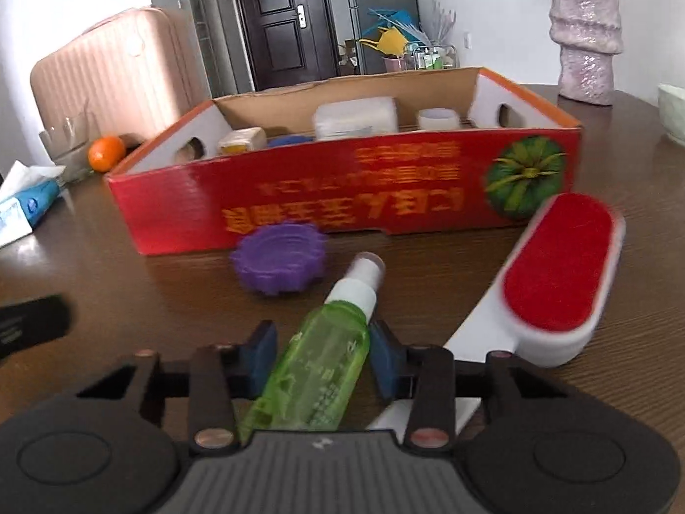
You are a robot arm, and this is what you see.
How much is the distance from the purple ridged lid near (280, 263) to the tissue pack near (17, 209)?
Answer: 40.6 centimeters
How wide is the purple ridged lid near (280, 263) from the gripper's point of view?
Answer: 5.3 centimeters
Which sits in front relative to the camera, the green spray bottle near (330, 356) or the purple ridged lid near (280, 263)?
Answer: the green spray bottle
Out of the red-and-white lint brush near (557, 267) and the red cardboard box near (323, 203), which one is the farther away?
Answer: the red cardboard box
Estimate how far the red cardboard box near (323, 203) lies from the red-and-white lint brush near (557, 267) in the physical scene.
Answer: 14.0 centimeters
